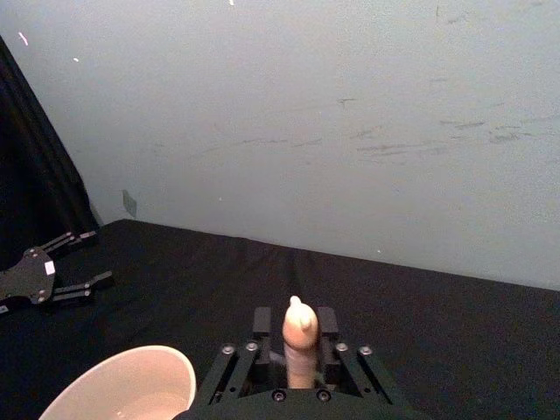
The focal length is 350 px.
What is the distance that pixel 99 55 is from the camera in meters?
0.623

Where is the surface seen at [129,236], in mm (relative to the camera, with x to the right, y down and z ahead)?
(-331, 59, 763)

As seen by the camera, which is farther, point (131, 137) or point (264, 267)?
point (131, 137)

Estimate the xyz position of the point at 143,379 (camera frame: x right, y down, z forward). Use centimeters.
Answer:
(-12.4, 15.6, 31.5)

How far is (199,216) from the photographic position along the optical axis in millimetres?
682

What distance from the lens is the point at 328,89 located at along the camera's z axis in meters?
0.403

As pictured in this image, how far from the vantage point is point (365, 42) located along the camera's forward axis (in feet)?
1.164

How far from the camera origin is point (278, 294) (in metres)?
0.453

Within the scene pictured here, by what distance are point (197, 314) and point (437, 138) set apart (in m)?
0.361

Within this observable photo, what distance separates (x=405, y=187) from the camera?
1.329 feet

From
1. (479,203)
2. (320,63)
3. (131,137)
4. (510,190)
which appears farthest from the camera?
(131,137)

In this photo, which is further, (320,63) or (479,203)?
(320,63)

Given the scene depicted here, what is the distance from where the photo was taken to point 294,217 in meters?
0.532

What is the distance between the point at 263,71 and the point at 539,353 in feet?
1.365

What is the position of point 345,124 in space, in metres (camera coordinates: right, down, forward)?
(0.080, -0.102, 0.411)

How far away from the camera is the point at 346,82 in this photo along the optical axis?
38.6cm

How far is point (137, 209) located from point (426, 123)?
679 mm

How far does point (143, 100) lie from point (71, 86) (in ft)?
0.799

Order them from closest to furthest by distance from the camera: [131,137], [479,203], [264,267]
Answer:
[479,203] → [264,267] → [131,137]

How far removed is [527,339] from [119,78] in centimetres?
69.9

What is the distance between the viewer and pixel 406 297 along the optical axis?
15.46 inches

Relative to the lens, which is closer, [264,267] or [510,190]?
[510,190]

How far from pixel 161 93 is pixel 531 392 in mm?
604
